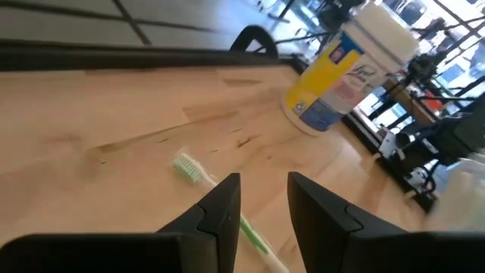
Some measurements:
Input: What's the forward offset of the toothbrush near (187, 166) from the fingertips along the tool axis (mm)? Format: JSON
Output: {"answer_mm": 133}
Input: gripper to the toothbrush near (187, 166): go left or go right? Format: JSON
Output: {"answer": "left"}
